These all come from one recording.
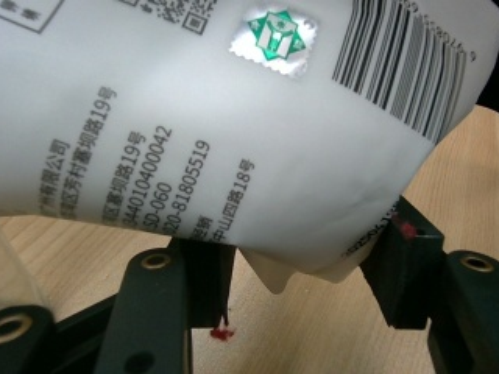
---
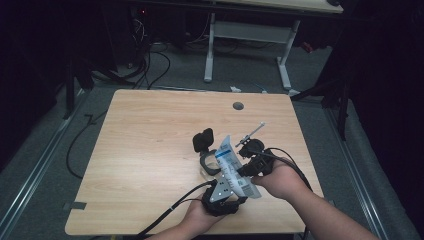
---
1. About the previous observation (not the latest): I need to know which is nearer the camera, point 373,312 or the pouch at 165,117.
the pouch at 165,117
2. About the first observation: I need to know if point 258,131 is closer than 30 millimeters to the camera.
no
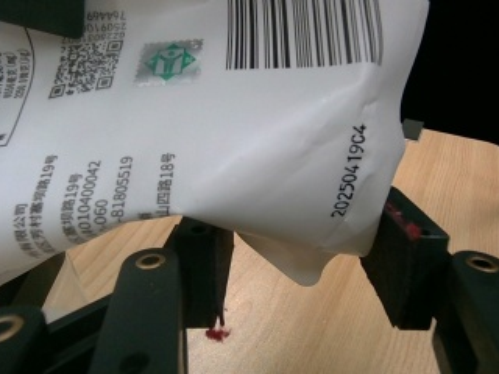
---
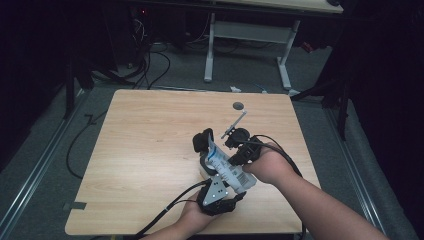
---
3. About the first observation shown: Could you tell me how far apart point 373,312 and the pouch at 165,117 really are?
around 135 millimeters
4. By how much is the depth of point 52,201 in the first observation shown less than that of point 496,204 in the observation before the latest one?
184 millimeters
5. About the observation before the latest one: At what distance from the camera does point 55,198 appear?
around 72 millimeters
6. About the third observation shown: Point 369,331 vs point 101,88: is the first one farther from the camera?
yes
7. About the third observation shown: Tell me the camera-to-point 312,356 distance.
around 163 millimeters
